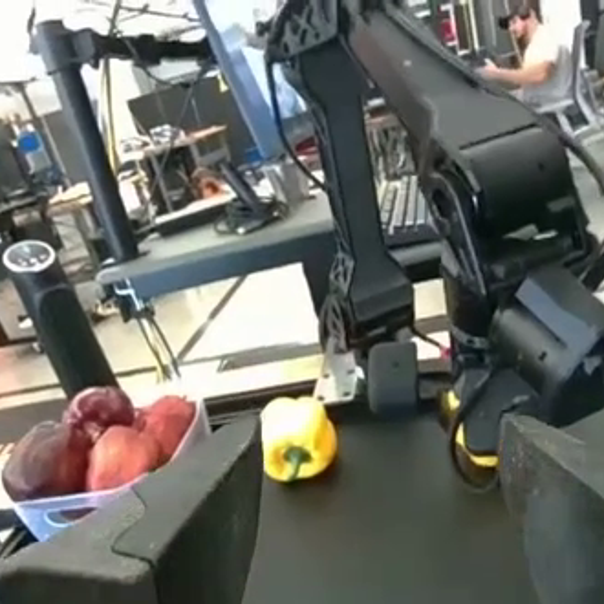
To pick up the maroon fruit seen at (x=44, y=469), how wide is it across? about 2.8 inches
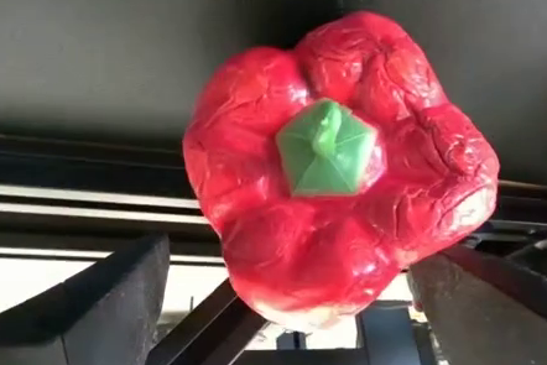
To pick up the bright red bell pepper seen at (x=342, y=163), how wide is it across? about 2.2 inches
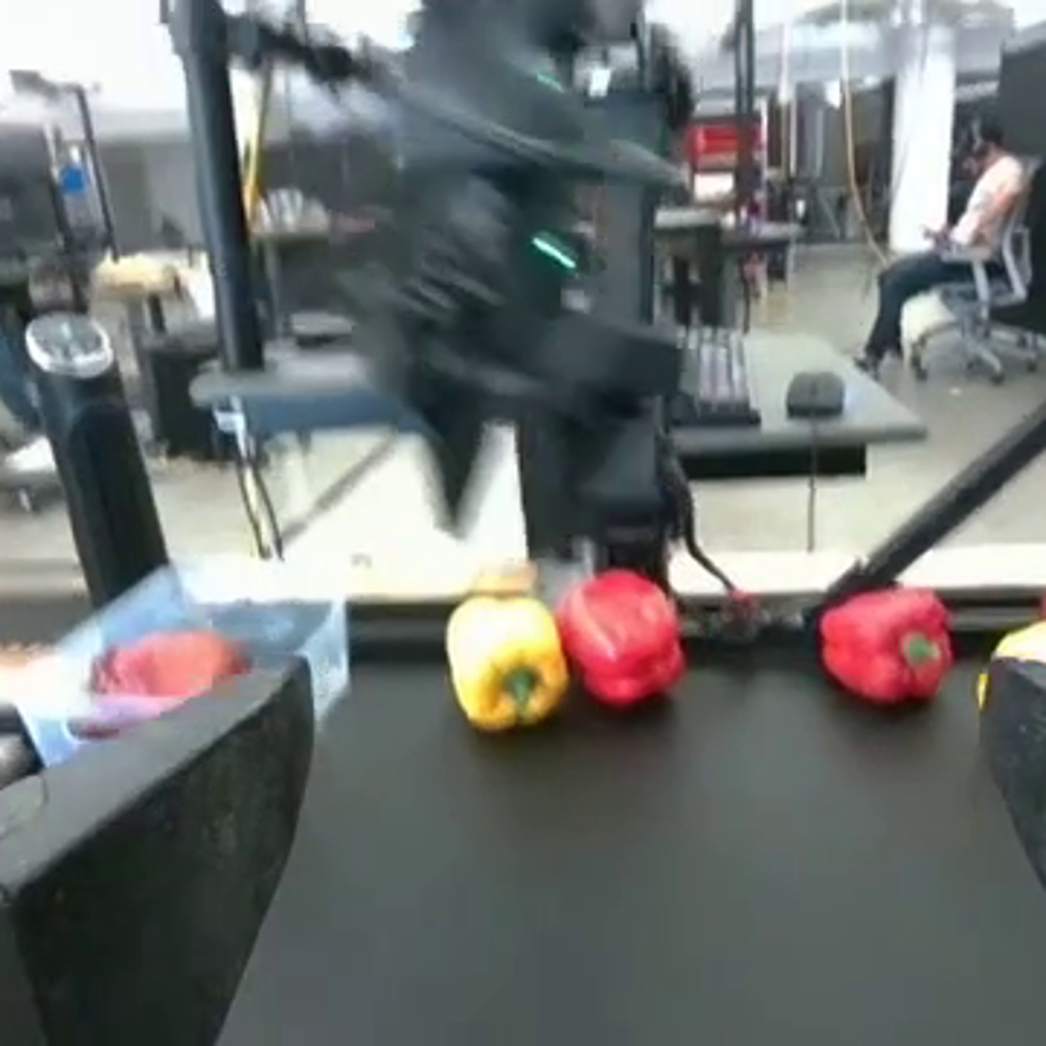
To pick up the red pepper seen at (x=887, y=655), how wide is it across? about 3.1 inches
